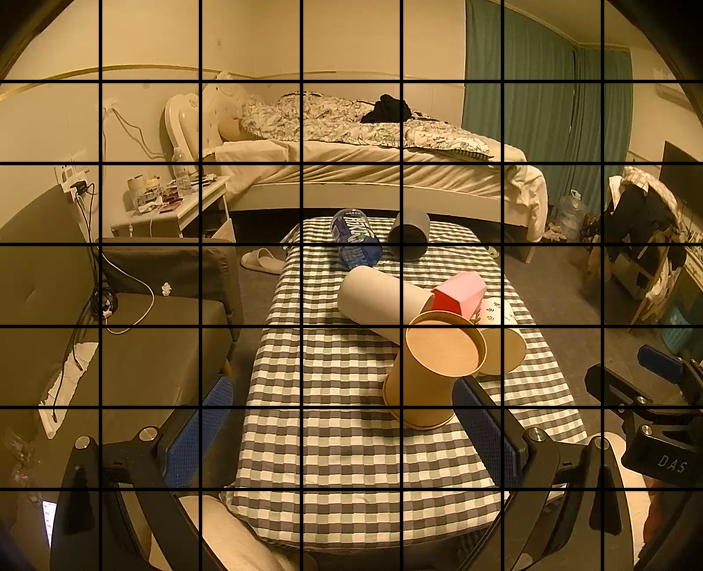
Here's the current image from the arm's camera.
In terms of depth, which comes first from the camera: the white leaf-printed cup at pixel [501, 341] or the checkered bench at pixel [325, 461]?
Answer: The checkered bench is closer to the camera.
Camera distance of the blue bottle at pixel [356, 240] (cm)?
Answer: Estimated at 38.9 cm.
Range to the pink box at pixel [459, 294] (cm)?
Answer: Roughly 29.8 cm from the viewpoint.
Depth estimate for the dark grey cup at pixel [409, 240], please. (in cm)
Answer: 43.9 cm, roughly.
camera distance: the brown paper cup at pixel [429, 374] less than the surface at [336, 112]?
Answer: Yes
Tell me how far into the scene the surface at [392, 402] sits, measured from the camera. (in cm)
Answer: About 24.4 cm.
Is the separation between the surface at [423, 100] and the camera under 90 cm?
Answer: No
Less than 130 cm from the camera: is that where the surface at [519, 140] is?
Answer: No
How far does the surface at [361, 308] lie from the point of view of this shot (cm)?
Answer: The camera is 30.1 cm from the surface at [361, 308].
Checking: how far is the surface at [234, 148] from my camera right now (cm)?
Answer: That's 115.5 cm.
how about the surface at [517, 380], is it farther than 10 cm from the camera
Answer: Yes
